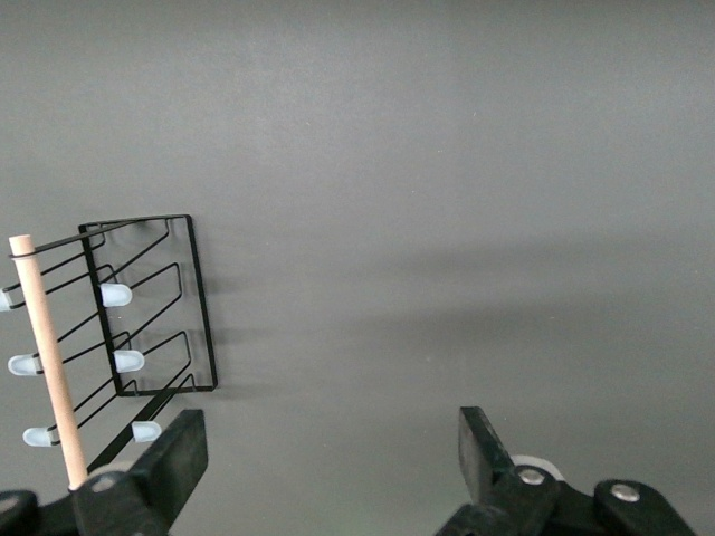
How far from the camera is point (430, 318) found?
0.527 m

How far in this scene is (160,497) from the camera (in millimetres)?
118

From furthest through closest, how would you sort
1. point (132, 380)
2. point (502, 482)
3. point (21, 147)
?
point (132, 380) → point (21, 147) → point (502, 482)

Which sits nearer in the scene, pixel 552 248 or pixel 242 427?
pixel 552 248

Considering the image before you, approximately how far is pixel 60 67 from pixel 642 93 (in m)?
0.629

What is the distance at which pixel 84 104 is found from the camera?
478mm

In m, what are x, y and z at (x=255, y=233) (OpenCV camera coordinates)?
(-0.124, -0.046, 0.508)

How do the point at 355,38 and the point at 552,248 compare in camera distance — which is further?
the point at 552,248

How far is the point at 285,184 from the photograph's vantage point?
0.493 metres

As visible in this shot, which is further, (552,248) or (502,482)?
(552,248)

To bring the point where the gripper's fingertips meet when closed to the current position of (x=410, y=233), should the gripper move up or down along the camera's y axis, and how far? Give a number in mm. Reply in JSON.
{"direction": "up", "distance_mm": 107}

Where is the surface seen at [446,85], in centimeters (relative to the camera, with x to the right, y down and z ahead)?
(9.1, -20.1, 46.1)

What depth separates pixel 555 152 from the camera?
18.68 inches

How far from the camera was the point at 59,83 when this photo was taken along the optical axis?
473 millimetres

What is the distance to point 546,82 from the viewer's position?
1.498ft

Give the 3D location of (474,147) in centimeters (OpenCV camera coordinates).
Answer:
(12.5, -13.8, 47.6)

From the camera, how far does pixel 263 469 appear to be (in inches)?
23.21

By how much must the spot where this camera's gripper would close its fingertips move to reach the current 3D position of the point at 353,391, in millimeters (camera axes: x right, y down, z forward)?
(1, 90, 391)

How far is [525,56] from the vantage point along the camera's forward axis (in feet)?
1.481

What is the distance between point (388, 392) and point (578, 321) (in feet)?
0.818

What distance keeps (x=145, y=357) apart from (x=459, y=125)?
1.563ft

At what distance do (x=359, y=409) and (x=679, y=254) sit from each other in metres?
0.427

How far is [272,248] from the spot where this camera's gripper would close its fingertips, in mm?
372

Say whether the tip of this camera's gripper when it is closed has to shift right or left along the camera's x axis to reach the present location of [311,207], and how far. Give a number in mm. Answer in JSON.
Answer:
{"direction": "left", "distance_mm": 47}

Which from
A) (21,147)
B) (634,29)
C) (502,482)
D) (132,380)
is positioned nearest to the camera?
(502,482)

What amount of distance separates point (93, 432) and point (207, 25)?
0.536 metres

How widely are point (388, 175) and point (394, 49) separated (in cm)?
13.1
